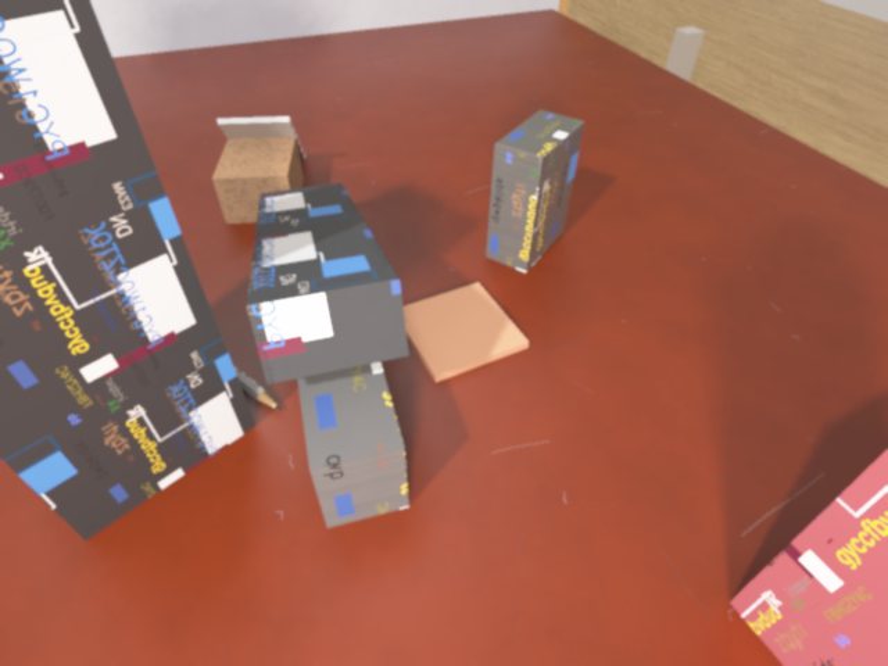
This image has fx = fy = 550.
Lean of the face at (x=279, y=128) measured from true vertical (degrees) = 37
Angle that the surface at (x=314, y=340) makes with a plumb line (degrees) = 19
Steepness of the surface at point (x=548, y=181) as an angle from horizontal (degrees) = 90
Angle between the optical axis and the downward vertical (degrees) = 45
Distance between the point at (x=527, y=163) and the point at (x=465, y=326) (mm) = 125
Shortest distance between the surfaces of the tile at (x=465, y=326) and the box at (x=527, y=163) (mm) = 38
